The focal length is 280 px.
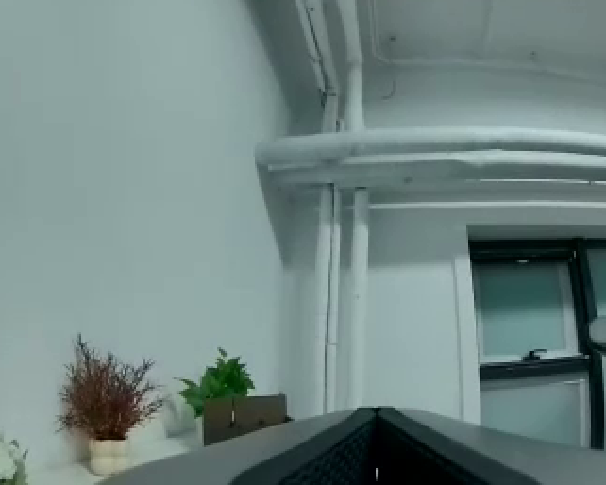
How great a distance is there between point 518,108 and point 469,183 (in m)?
0.756

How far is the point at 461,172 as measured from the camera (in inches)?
53.48

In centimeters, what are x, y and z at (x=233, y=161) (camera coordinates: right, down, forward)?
(-31.8, -36.4, 130.4)

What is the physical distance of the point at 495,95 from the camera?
1660 millimetres

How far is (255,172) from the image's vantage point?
1517mm

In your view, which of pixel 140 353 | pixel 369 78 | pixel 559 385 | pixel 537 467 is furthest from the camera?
pixel 369 78

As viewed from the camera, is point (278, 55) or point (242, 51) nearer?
point (242, 51)

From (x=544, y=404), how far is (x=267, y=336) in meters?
1.856

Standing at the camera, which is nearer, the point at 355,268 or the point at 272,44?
the point at 355,268

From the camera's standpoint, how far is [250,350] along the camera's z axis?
1331 mm

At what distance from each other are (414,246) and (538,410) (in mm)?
1422

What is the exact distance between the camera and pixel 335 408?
4.102 feet

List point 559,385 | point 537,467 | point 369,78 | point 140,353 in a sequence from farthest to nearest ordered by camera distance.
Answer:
point 369,78
point 559,385
point 140,353
point 537,467

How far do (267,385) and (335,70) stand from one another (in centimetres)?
197.6

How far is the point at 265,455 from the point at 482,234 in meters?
1.990

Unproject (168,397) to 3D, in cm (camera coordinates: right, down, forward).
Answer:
(-44.3, 47.0, 82.3)

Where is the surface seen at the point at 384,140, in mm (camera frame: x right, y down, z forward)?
(368, -494, 1293)

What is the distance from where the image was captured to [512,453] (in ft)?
0.154

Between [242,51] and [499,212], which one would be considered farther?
[499,212]

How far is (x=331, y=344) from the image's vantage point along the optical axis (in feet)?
4.458

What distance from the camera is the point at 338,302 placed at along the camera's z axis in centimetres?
149.6

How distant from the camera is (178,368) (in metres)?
0.890

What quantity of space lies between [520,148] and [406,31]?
4.715 ft
